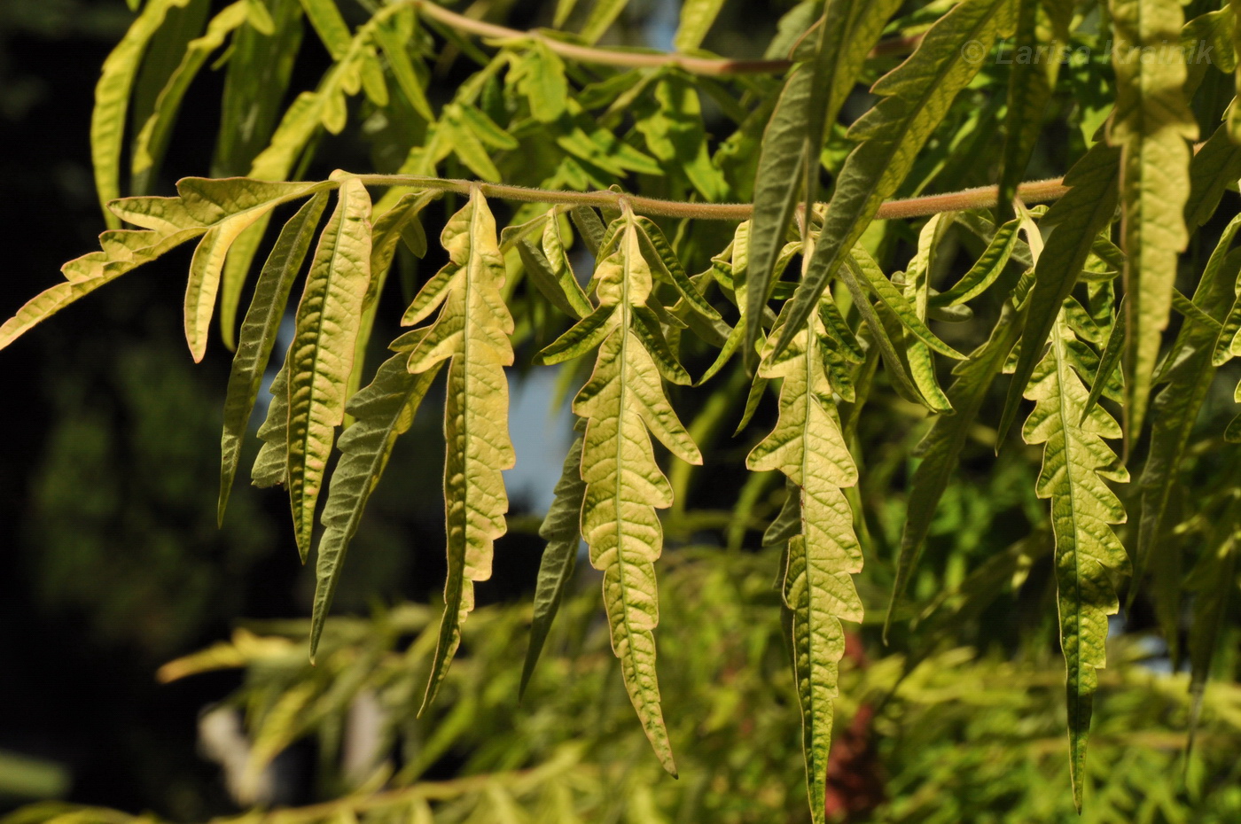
**Along its longest axis, how long is the green leaflet at pixel x=628, y=476 (cm)? No need to be exact. Answer in a sentence.**
The length of the green leaflet at pixel x=628, y=476 is about 10 centimeters.

**Before I do anything, I need to know how wide the green leaflet at pixel x=628, y=476 is. Measure in cm. No need to be exact. Answer in a sentence.**
To grasp the green leaflet at pixel x=628, y=476, the gripper must open about 2 centimeters.

